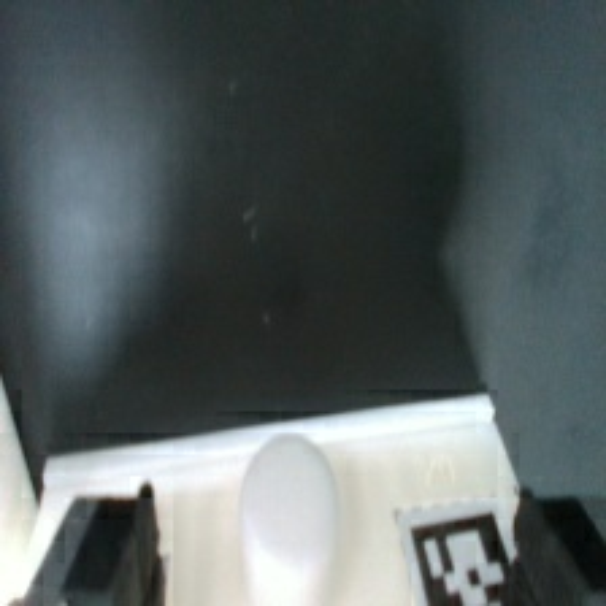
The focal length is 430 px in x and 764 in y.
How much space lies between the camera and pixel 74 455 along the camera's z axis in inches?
4.01

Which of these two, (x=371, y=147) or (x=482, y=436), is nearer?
(x=371, y=147)

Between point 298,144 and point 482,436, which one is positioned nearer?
point 298,144

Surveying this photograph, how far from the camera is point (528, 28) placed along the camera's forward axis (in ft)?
0.27

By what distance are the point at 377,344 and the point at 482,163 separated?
33mm

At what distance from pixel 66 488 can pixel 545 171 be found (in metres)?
0.12

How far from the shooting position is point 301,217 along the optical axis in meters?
0.09

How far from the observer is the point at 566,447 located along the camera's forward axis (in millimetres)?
125

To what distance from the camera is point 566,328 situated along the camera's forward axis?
0.361ft

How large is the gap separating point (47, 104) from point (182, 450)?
48mm

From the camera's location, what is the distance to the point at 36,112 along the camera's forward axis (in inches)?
3.01

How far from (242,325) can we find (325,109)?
0.109ft

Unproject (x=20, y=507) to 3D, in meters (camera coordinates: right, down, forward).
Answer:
(-0.068, 0.028, 0.101)

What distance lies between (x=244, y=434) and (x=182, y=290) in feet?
0.09

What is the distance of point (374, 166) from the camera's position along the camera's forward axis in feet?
0.29

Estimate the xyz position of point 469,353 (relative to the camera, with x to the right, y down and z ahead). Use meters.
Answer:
(0.041, 0.008, 0.108)

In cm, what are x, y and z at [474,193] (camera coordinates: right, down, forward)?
(3.7, -1.3, 9.4)

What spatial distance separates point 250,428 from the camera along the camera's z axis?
0.11 m

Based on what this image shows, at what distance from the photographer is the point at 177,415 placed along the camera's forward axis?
0.335 ft

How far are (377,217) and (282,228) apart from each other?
0.02 metres
